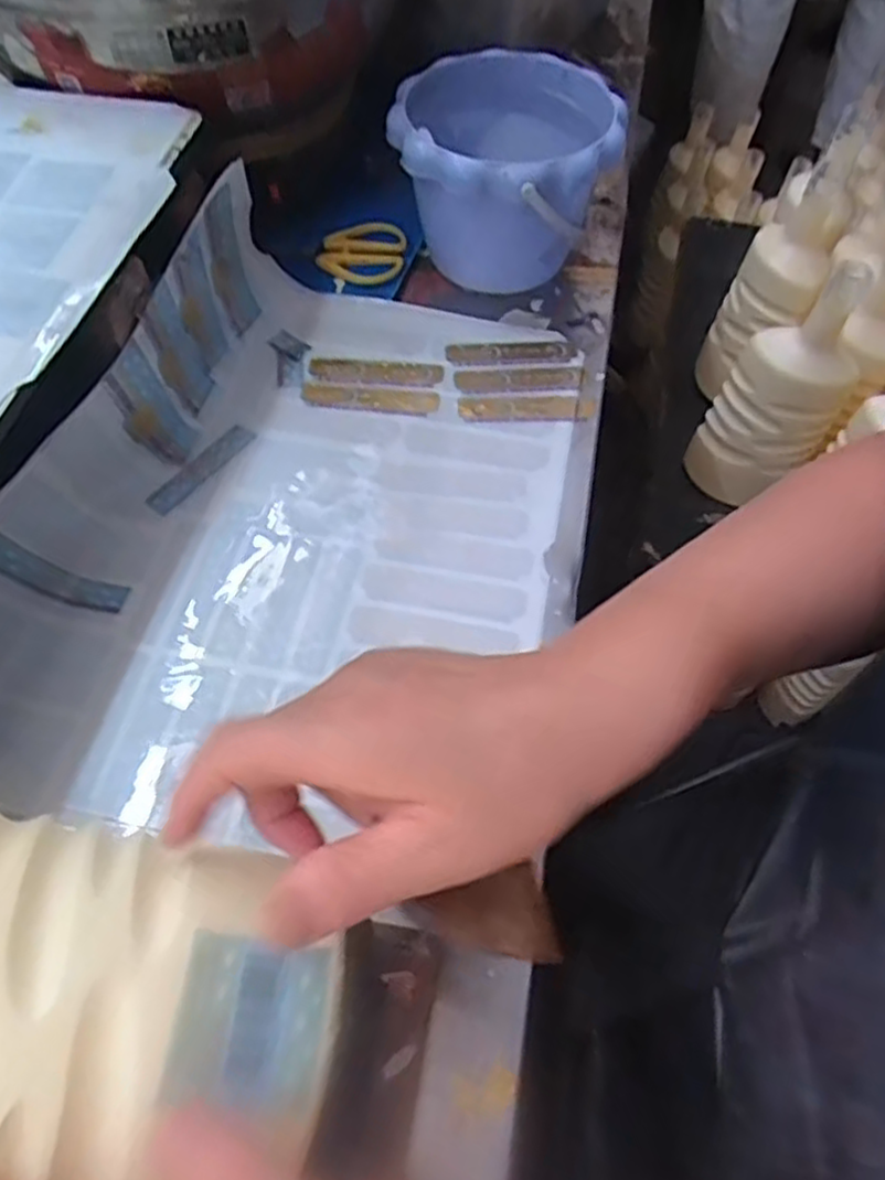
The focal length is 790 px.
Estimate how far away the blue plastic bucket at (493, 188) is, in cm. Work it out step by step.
Endpoints: (507, 49), (507, 295)
Actual span ≈ 17.8 cm
Apparent span = 295 - 49 = 246 px
Distance = focal length × actual span / apparent span = 790 × 17.8 / 246 = 57.2 cm
